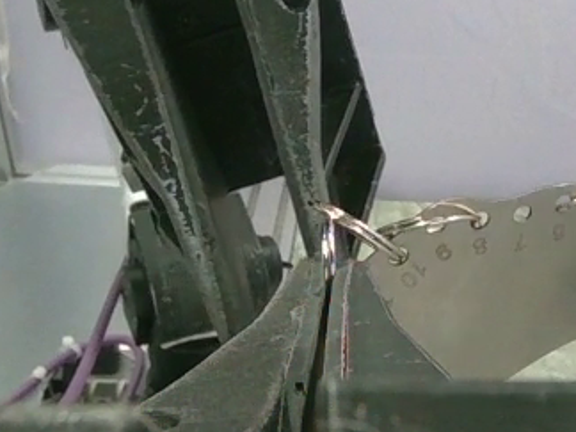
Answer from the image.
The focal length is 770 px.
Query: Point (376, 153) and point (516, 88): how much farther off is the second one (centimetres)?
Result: 46.6 centimeters
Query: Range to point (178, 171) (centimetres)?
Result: 18.3 centimeters
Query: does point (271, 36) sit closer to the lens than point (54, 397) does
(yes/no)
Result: yes
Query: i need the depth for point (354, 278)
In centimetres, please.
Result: 13.0 centimeters
